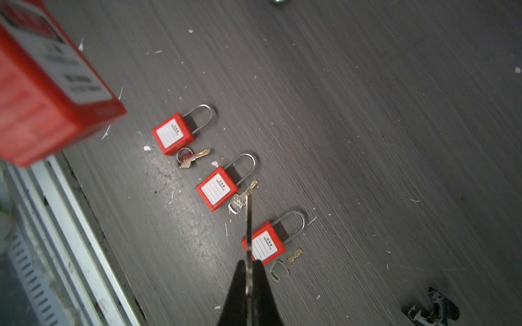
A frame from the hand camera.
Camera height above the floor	259 mm
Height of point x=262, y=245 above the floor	21 mm
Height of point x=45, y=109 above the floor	218 mm
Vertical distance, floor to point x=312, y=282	0 mm
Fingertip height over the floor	162 mm
